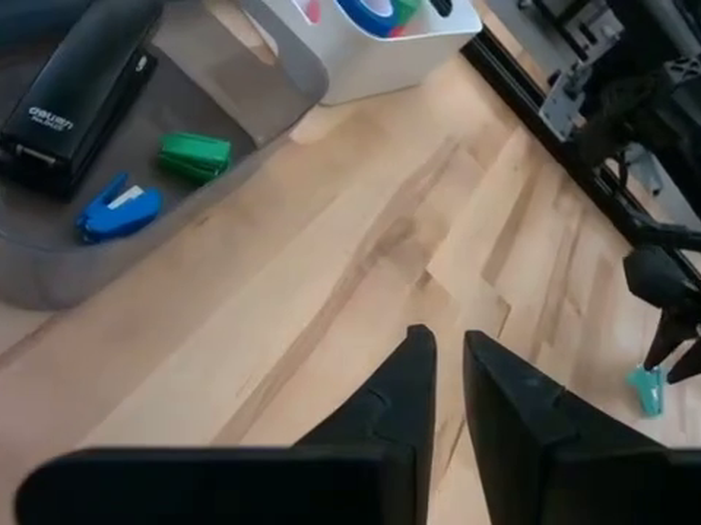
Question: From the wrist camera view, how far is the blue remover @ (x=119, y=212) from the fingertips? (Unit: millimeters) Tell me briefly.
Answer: Straight-line range from the fingertips to the blue remover @ (x=119, y=212): 223mm.

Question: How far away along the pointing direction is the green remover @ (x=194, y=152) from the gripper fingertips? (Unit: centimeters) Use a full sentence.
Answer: Along the tool axis, the green remover @ (x=194, y=152) sits beyond the tool tip by 19.8cm.

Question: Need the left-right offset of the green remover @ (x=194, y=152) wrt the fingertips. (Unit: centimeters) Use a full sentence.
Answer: Measured left/right from the fingertips, the green remover @ (x=194, y=152) sits 14.1cm to the left.

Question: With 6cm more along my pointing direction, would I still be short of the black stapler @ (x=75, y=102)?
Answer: Yes.

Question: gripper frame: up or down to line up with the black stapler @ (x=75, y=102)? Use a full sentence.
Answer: For pointing at the black stapler @ (x=75, y=102), the required vertical shift in the gripper's frame is up.

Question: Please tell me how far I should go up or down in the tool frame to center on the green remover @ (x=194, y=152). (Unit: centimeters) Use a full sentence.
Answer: The up/down move of the end effector in its own frame that lines it up with the green remover @ (x=194, y=152) is 2.4cm up.

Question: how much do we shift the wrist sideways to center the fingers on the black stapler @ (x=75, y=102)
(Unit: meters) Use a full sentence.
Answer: Taken left-right from the claw, the black stapler @ (x=75, y=102) is located 0.179m to the left.

